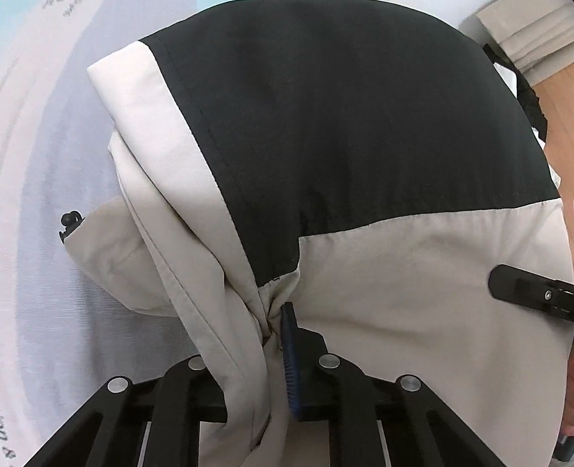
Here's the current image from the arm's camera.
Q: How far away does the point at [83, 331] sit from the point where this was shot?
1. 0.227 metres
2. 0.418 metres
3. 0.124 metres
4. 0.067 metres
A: 3.
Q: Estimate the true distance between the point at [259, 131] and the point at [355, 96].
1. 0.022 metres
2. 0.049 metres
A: 2.
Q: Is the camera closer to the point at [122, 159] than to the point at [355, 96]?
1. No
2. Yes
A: 2.
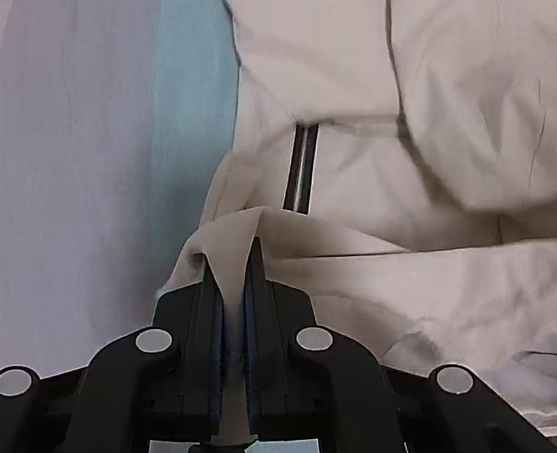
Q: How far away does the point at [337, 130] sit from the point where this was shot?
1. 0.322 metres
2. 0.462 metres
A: 1.
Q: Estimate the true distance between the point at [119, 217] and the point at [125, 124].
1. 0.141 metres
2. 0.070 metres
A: 2.
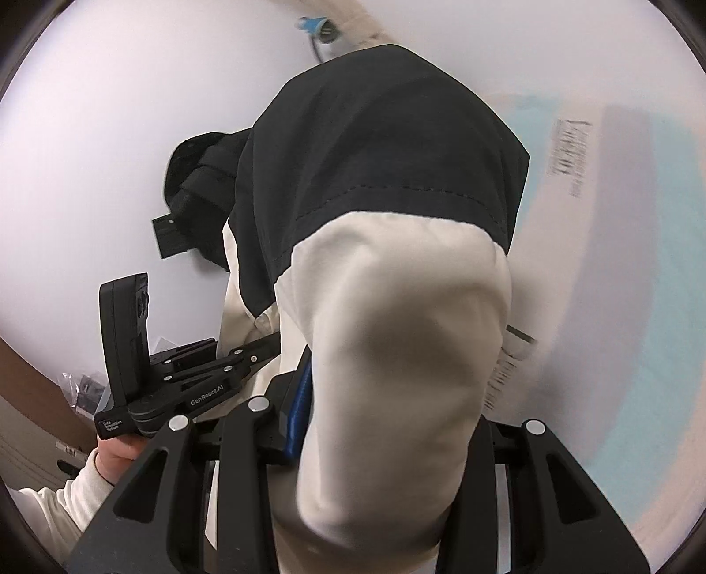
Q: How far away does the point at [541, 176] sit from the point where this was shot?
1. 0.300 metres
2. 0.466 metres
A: 2.
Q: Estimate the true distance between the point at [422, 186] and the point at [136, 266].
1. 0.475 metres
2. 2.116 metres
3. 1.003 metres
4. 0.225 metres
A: 3.
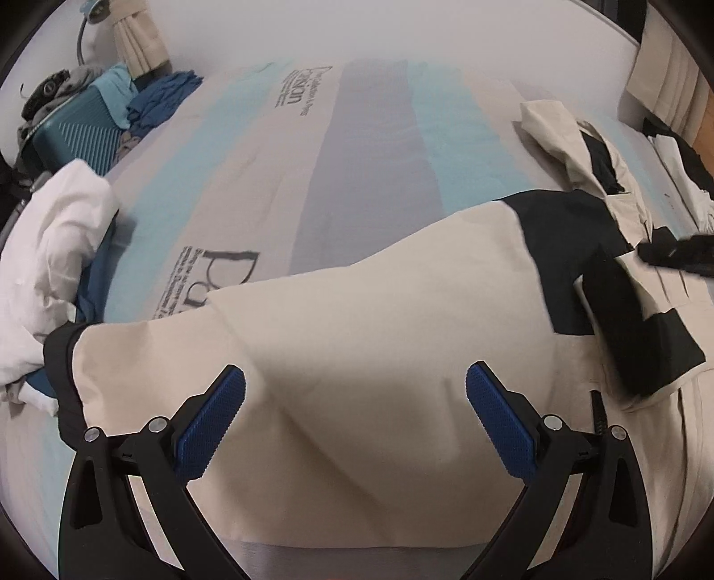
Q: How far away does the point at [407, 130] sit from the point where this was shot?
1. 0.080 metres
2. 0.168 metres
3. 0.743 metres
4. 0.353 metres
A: 4.
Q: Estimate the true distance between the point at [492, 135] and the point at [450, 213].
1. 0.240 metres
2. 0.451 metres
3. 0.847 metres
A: 1.
